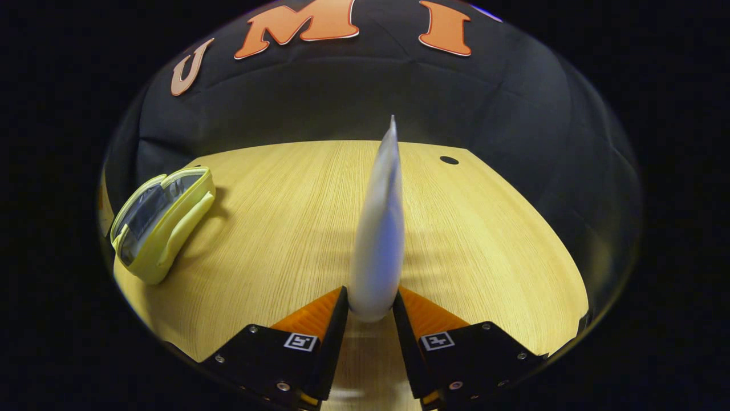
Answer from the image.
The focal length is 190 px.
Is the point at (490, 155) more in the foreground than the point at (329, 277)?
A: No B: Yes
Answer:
A
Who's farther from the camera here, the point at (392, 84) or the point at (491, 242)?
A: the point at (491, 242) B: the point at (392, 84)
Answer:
B
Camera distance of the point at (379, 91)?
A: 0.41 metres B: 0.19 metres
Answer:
A
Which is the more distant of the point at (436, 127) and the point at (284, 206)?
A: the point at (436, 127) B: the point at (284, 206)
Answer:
A
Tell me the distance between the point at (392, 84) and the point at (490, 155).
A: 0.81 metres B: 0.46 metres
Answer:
B
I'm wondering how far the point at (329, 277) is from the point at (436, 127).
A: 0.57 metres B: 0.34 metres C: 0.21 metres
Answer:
A
